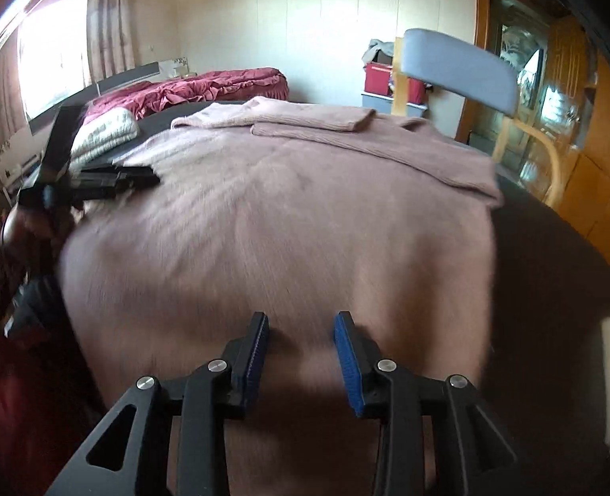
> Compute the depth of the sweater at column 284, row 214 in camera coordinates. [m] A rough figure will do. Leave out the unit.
0.19
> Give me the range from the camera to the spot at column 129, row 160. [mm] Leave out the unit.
303
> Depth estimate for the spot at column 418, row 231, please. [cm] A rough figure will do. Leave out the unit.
18
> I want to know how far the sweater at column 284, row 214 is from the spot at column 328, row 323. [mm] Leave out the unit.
96
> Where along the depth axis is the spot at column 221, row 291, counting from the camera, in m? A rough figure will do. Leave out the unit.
0.14
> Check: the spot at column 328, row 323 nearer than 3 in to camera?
no
